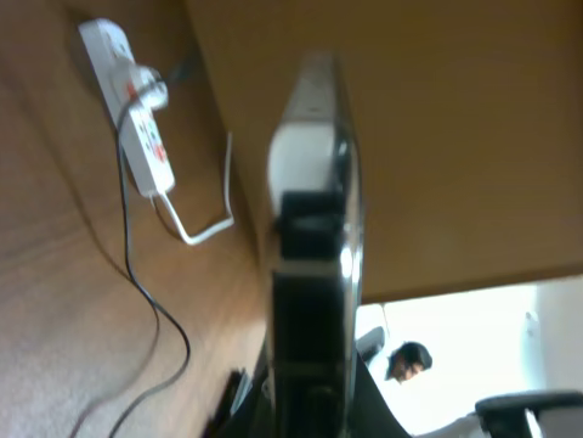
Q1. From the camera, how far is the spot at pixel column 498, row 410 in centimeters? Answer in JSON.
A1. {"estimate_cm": 45.4}

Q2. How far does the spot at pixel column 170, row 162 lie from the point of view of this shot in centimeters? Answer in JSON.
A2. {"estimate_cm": 61.0}

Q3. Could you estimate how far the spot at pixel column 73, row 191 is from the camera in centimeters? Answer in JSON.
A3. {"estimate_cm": 40.2}

